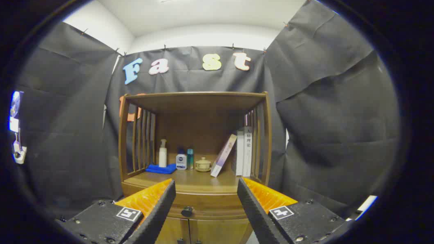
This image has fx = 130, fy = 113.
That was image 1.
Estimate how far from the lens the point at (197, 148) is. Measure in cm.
Depth: 94.1 centimeters.
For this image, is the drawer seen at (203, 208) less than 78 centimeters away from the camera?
Yes
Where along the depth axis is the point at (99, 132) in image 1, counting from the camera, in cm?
Somewhere near 97.4 centimeters.
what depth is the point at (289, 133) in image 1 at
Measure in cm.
Approximately 107.0 centimeters.
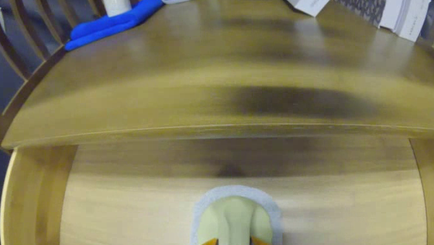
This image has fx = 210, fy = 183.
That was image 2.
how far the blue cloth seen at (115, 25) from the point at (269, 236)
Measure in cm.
~35.0 centimeters
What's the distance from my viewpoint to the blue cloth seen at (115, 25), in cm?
Maybe 24.7 centimeters.
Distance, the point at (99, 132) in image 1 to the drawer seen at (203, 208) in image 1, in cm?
I'd say 136.1 centimeters.
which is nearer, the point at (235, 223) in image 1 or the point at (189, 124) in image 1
The point at (235, 223) in image 1, by the look of it.
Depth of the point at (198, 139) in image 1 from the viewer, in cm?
About 95.3 centimeters.
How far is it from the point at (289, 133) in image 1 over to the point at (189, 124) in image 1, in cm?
Close to 88.2 centimeters.
